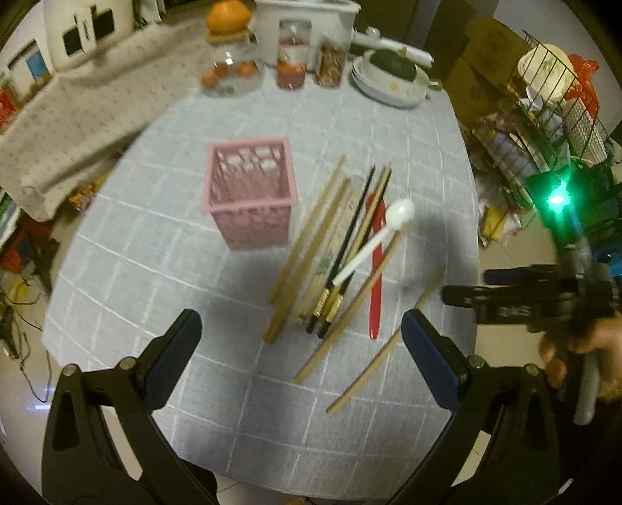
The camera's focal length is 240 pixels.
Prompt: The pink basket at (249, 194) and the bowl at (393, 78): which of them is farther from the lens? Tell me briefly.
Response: Farther: the bowl

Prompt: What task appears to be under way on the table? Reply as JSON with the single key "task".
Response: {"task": "sorting chopsticks and utensils, likely to put them in the pink basket"}

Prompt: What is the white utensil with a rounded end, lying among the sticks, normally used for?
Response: It is a spoon, normally used for scooping, stirring or eating food.

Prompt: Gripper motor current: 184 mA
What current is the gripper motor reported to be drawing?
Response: The gripper motor is reported to be drawing 184 mA.

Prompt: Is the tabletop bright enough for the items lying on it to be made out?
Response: Yes, the tabletop is lit well enough to make out the items on it.

